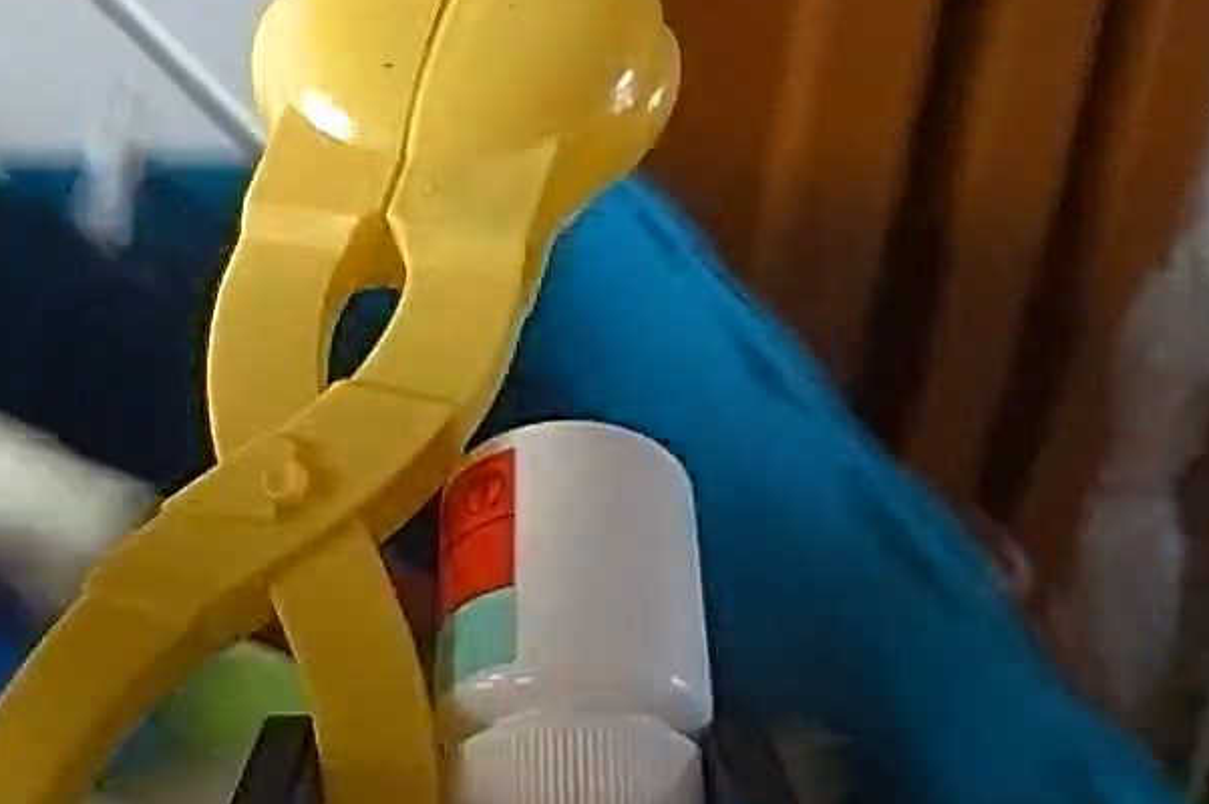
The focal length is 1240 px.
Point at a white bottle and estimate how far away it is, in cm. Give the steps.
Location: (574, 662)
Opposite edges: (447, 693), (711, 686)
Apparent size = √((711 − 447)² + (693 − 686)²) = 264 px
True size ≈ 2.4 cm
Distance = focal length × true size ÷ apparent size = 1240 × 2.4 ÷ 264 = 11.3 cm
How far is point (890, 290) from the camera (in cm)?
88.8
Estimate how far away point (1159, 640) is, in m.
1.098
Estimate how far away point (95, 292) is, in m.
0.581
